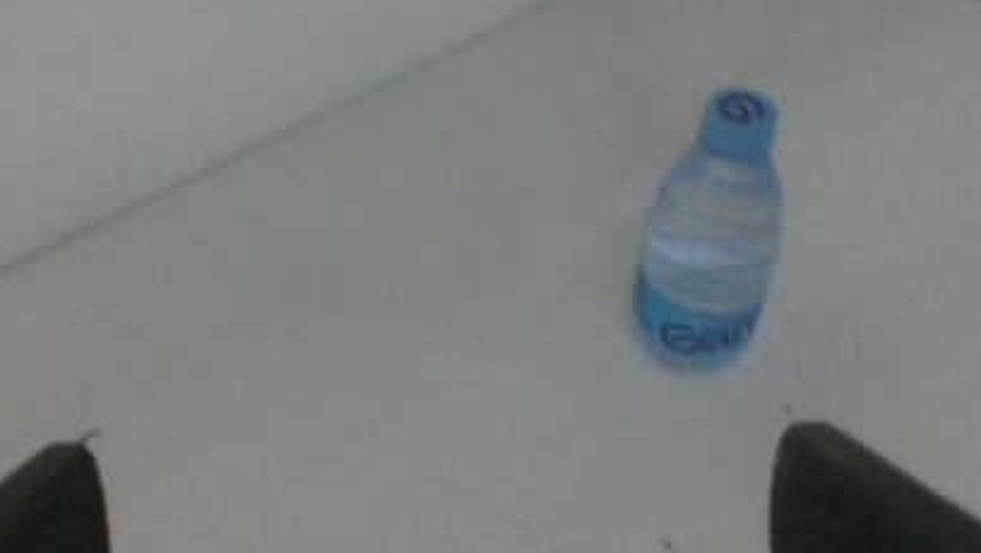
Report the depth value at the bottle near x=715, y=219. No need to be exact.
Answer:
Approximately 49cm.
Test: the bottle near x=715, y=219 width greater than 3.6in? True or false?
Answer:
false
